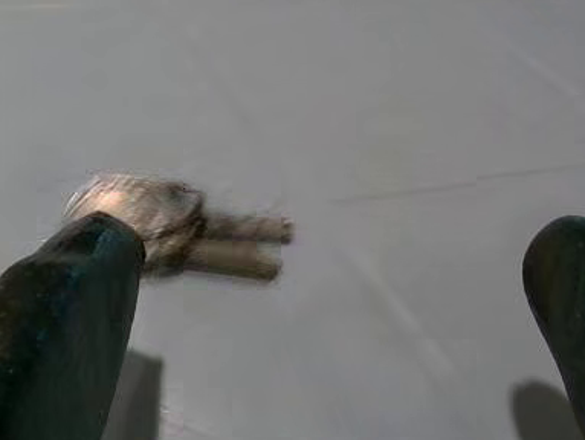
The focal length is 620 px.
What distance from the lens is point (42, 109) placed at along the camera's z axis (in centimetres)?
17.0

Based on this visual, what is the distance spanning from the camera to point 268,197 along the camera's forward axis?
0.16m

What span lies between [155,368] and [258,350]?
2.1cm

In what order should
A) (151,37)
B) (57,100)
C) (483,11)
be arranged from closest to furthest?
(57,100), (151,37), (483,11)

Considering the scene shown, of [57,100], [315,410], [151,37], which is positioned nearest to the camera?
[315,410]

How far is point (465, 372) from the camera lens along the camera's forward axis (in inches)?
5.06

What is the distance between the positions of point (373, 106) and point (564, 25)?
127 millimetres

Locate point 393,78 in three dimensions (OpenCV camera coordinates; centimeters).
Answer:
(3.4, -4.8, 21.1)

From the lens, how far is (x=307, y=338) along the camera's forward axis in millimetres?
129

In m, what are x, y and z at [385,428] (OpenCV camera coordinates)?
(0.017, 0.039, 0.117)

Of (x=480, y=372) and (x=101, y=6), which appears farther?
(x=101, y=6)

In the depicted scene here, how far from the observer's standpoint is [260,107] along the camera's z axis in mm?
186

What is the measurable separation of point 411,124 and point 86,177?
0.324 feet

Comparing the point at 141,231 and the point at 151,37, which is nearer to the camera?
the point at 141,231

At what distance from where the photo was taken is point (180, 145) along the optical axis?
16.7 cm

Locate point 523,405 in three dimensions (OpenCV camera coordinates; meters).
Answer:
(0.046, 0.037, 0.124)

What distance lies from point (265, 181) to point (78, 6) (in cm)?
10.8

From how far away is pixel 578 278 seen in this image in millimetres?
87

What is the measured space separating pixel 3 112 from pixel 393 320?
118 millimetres

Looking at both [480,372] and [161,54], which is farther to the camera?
[161,54]

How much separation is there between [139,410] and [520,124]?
152 millimetres

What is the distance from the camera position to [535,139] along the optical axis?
0.20m

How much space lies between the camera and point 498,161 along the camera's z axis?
185mm
